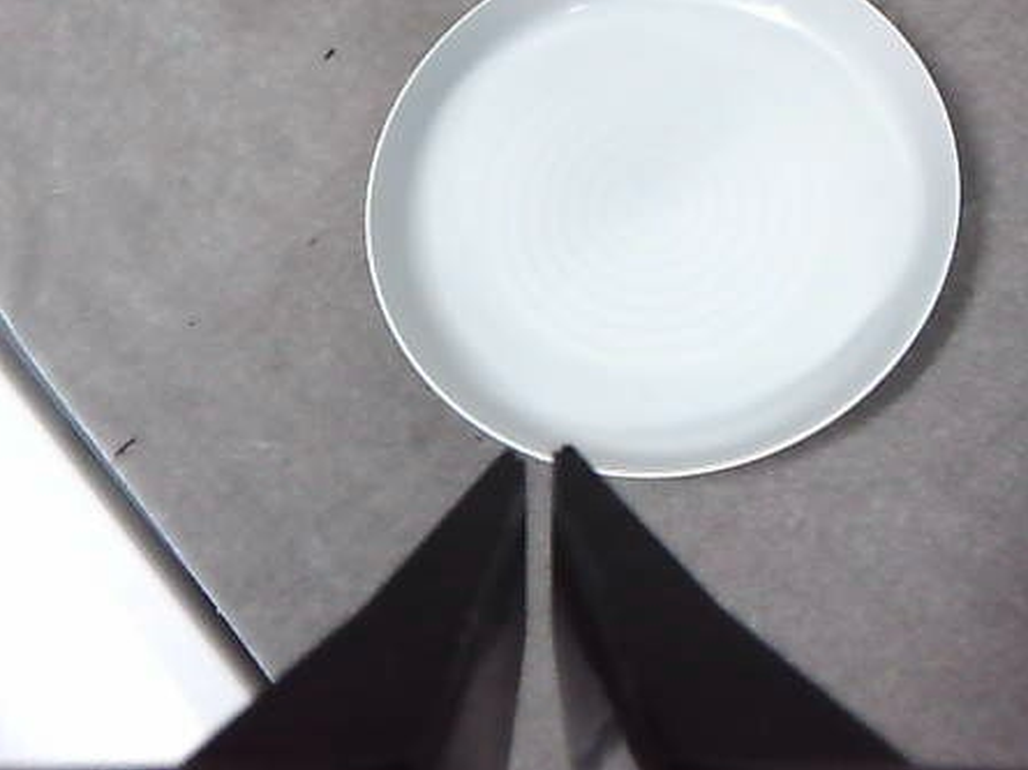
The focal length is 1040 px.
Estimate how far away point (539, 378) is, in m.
0.325
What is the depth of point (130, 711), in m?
0.316
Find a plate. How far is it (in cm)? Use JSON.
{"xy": [666, 183], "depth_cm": 34.3}
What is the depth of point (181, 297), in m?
0.369
